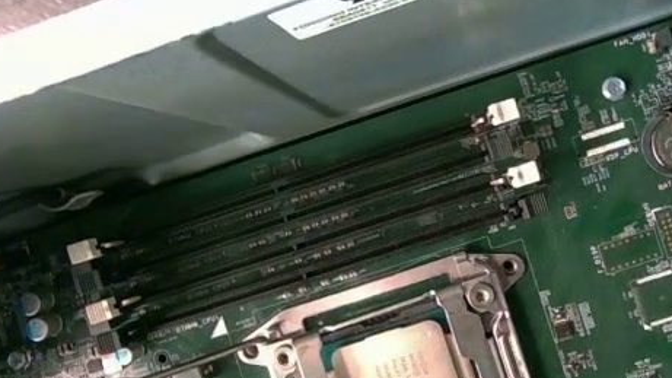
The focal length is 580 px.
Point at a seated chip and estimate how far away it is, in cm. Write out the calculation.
Pixel: (658, 294)
Edges: (651, 276), (666, 323)
Size in the image = √((666 - 651)² + (323 - 276)²) = 49 px
Physical size ≈ 1.7 cm
Depth = focal length × physical size / size in the image = 580 × 1.7 / 49 = 20.1 cm
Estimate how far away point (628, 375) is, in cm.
19.6
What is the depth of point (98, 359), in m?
0.203
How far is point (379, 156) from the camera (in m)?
0.196
